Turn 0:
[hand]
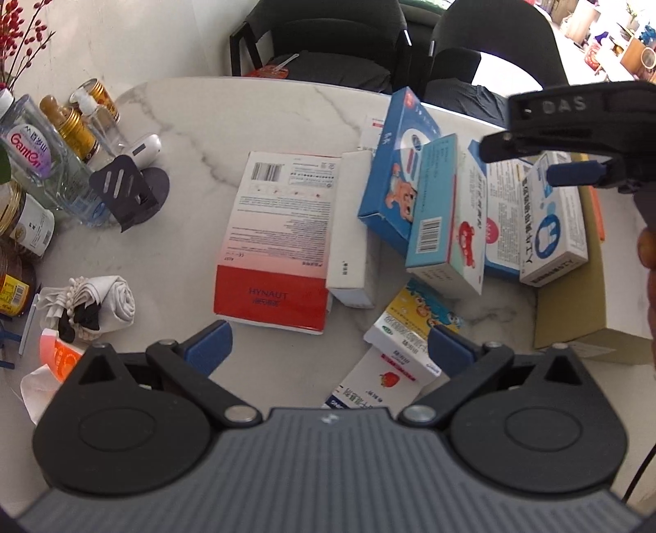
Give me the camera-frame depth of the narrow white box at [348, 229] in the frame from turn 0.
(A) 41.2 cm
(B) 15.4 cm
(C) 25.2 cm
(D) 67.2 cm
(C) 25.2 cm
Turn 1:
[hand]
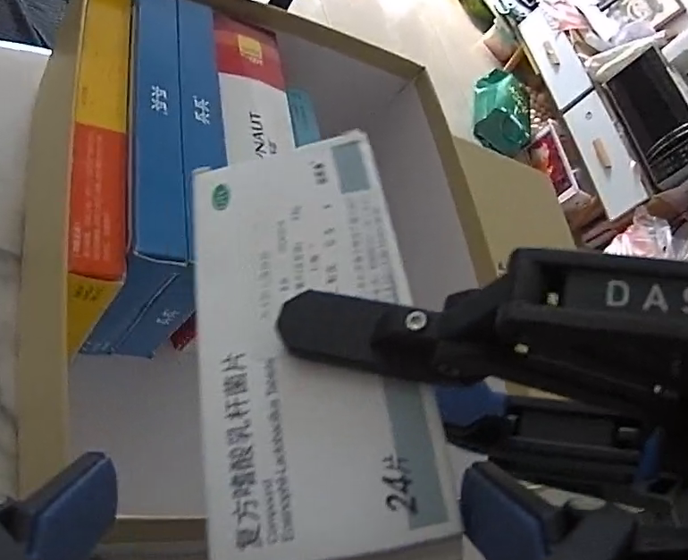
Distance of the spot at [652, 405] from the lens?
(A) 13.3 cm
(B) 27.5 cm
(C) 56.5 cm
(A) 13.3 cm
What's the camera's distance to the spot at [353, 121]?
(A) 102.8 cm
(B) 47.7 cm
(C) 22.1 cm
(B) 47.7 cm
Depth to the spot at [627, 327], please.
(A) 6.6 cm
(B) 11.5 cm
(B) 11.5 cm
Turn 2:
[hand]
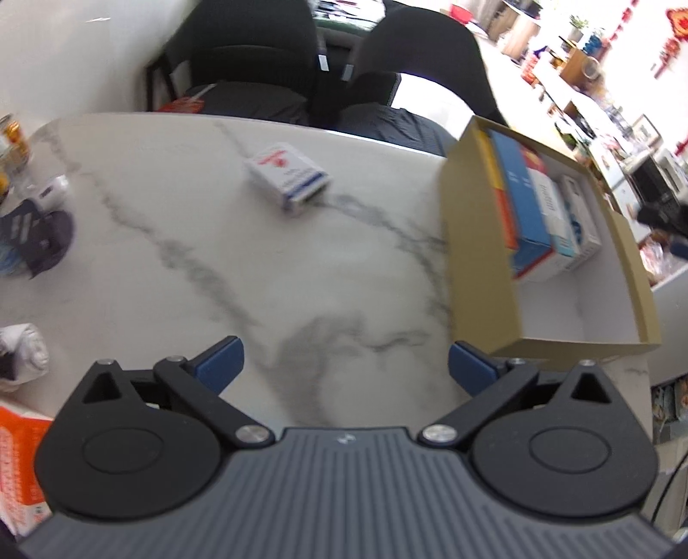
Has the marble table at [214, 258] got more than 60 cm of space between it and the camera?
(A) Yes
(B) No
(B) No
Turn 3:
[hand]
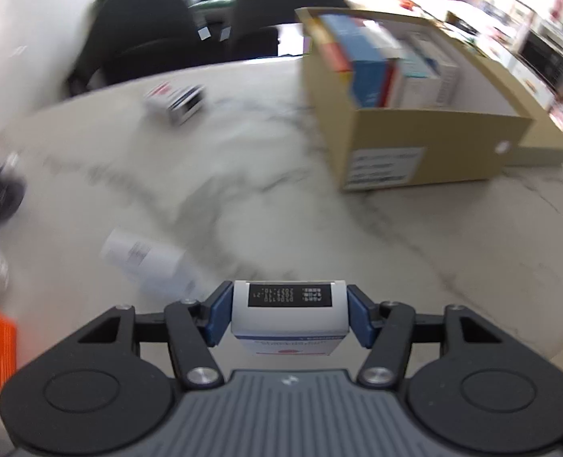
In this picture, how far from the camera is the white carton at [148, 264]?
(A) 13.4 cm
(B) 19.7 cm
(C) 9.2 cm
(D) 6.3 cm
(B) 19.7 cm
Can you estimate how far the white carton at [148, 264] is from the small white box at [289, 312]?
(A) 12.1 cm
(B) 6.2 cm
(A) 12.1 cm
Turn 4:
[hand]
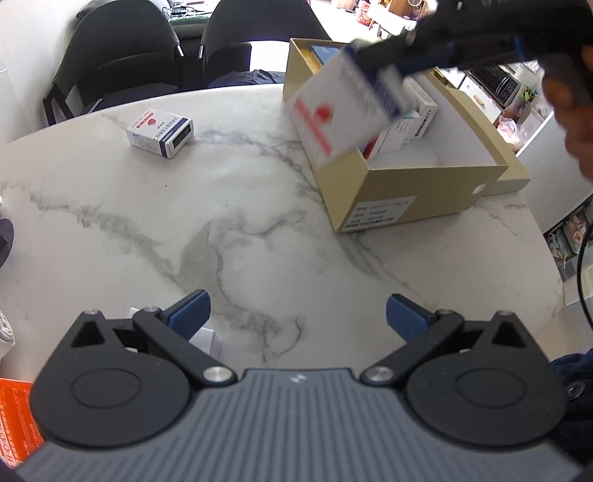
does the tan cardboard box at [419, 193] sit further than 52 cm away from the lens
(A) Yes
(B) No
(B) No
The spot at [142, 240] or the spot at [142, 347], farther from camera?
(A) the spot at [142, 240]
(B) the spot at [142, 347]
(A) the spot at [142, 240]
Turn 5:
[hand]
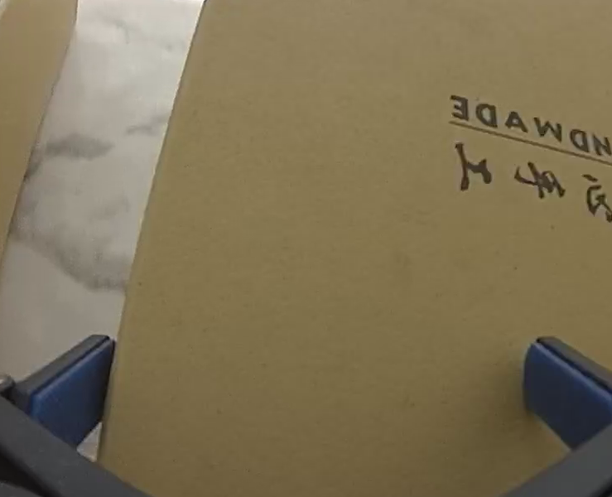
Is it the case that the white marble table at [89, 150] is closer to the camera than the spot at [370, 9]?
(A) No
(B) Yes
(A) No
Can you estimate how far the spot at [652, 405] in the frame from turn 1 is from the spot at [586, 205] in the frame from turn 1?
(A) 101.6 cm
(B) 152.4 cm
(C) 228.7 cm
(C) 228.7 cm
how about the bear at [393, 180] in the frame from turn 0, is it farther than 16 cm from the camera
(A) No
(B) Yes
(B) Yes
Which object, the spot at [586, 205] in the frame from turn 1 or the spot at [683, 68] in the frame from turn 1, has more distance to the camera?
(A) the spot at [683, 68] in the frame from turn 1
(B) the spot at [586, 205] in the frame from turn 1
(B) the spot at [586, 205] in the frame from turn 1
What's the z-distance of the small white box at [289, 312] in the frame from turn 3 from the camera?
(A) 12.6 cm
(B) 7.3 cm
(A) 12.6 cm
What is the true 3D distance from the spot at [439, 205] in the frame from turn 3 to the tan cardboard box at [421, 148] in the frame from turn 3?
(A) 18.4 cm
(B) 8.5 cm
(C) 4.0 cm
(B) 8.5 cm
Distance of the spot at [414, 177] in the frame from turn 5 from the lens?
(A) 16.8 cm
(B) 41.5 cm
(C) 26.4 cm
(A) 16.8 cm
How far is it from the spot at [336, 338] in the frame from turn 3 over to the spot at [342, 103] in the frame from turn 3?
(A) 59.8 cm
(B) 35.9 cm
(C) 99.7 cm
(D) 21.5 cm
(D) 21.5 cm
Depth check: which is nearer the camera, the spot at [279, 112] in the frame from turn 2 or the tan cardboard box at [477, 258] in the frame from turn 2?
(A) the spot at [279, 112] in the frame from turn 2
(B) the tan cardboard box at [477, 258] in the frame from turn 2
(B) the tan cardboard box at [477, 258] in the frame from turn 2
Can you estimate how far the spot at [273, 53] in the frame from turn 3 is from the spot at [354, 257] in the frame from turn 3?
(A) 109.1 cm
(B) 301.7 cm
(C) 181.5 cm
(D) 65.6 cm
(A) 109.1 cm
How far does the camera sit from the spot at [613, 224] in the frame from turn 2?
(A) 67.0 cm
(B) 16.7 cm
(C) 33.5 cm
(C) 33.5 cm
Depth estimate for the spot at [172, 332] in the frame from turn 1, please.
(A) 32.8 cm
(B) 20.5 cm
(A) 32.8 cm
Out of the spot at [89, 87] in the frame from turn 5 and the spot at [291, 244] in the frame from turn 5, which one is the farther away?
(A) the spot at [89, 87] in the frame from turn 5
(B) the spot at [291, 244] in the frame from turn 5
(A) the spot at [89, 87] in the frame from turn 5
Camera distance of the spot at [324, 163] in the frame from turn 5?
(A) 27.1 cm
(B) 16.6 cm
(B) 16.6 cm
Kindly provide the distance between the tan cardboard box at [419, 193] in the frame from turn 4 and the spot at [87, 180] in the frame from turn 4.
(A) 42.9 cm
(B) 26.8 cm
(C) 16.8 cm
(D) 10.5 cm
(A) 42.9 cm
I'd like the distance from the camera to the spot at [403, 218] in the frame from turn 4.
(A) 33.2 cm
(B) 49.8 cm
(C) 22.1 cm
(A) 33.2 cm
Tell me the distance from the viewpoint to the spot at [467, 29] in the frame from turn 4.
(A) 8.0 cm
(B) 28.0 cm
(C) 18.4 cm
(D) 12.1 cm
(A) 8.0 cm
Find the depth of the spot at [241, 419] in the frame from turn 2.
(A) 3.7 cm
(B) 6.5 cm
(B) 6.5 cm
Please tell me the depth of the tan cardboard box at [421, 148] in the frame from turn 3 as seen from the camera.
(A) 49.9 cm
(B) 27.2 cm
(B) 27.2 cm
